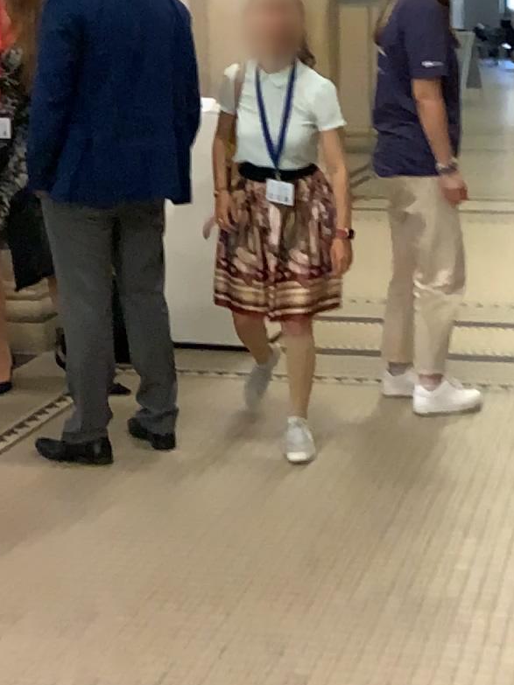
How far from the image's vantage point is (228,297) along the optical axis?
469 centimetres

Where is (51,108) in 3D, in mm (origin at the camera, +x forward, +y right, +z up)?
(4250, -616, 707)

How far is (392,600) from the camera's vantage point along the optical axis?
344 cm

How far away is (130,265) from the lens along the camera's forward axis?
4.55 m

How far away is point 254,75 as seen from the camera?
176 inches

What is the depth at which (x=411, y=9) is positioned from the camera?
460cm

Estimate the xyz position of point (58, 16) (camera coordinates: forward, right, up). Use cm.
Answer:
(421, -59, 98)

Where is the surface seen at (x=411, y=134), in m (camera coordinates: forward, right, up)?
(4.70, 0.53, 0.71)

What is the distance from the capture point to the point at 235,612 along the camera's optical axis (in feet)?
11.2

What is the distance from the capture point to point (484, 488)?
13.7ft

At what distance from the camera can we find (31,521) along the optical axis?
4.04 meters

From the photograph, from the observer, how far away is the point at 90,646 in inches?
128
